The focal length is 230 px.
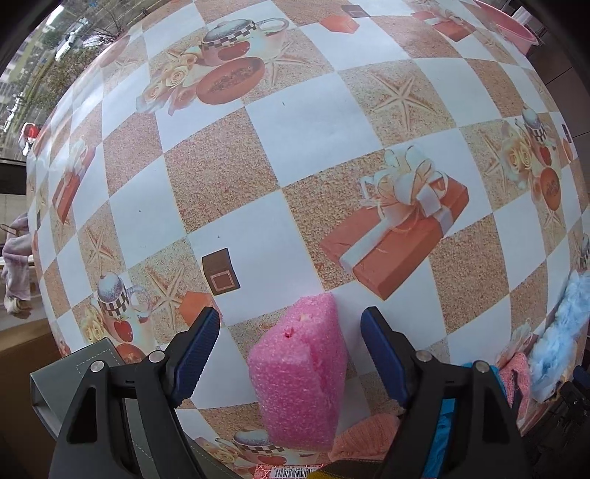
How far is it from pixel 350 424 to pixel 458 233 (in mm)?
152

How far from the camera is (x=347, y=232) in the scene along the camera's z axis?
120 mm

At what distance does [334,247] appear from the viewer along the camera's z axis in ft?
0.398

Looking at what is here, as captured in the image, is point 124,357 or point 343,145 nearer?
point 343,145

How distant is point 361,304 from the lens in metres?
0.122

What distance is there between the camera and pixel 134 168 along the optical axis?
0.134 metres

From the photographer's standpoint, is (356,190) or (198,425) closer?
(356,190)

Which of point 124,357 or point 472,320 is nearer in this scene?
point 472,320

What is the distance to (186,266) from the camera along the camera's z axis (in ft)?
0.436

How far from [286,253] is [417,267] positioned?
77 mm

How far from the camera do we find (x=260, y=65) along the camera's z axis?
117 millimetres

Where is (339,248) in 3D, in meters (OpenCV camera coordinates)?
(0.027, -0.002, 0.121)

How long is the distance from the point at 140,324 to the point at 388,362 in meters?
0.169

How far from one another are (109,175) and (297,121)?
0.513 feet

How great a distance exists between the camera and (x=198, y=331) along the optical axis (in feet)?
0.302

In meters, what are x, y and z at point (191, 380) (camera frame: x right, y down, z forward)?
(-0.040, 0.052, 0.074)

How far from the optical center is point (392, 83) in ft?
0.354

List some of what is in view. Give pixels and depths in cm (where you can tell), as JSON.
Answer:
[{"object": "grey bin", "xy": [74, 372]}, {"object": "pink sponge", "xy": [301, 372], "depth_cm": 7.1}]
